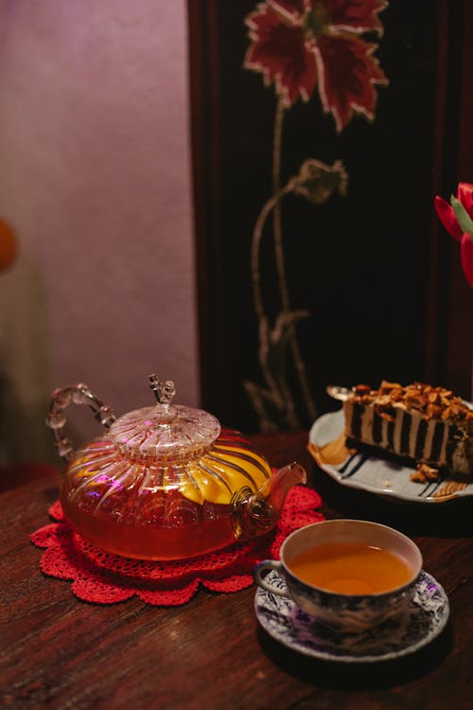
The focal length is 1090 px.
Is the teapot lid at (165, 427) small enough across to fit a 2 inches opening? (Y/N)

N

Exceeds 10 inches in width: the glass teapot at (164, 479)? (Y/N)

N

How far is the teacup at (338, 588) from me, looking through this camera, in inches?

Roughly 31.1 inches

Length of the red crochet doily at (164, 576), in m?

Roughly 0.230 metres

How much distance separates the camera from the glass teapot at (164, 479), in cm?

Roughly 89.3 centimetres

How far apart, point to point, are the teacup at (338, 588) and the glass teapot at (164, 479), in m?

Roughly 0.182 metres

